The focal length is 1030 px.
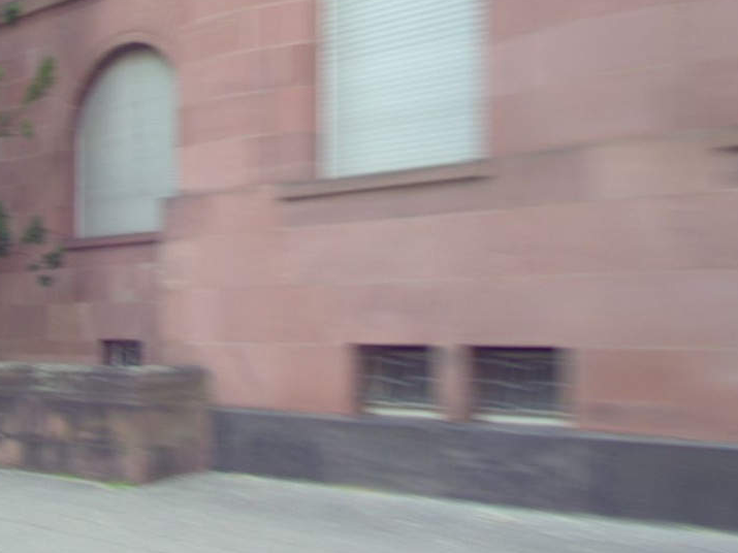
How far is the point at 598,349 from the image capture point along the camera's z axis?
23.6 feet

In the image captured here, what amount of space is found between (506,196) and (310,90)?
2.18 metres

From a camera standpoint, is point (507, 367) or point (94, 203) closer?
point (507, 367)

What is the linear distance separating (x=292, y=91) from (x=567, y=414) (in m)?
3.48

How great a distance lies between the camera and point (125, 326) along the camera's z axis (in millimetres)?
12698

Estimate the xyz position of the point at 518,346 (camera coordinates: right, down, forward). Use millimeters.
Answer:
(1014, 480, 7506)

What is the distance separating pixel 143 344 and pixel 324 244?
5055mm

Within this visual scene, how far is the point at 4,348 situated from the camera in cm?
1415

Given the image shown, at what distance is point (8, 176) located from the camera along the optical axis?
46.9ft

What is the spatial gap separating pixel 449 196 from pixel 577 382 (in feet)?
5.21

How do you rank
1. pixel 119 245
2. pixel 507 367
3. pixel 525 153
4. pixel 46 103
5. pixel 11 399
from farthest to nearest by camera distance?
pixel 46 103, pixel 119 245, pixel 11 399, pixel 507 367, pixel 525 153

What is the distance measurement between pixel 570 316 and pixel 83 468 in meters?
4.26

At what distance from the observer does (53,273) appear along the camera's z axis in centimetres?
1341

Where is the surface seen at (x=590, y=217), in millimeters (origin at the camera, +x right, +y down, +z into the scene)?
(1434, -375, 7232)

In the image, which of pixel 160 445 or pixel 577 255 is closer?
pixel 577 255

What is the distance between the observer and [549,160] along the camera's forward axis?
24.4 feet

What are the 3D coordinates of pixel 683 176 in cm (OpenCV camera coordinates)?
(194, -60, 695)

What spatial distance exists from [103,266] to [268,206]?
4869mm

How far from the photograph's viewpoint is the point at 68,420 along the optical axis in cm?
886

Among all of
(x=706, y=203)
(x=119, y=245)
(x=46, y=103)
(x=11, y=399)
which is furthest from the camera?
(x=46, y=103)

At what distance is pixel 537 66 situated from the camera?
758 cm

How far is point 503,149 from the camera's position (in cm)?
786

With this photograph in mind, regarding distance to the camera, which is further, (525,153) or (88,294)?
(88,294)
